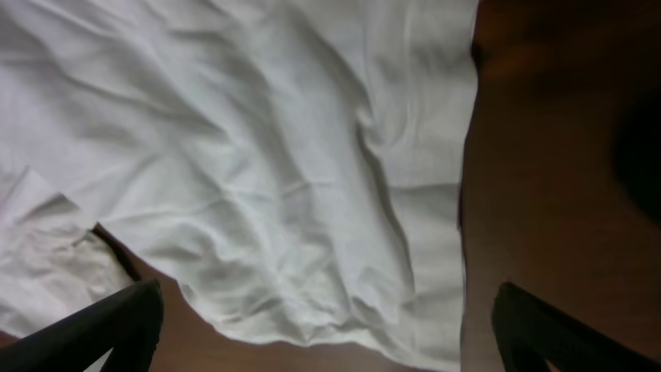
The straight-line distance between the gripper tips and the hem at (343, 334) is 0.131 m.
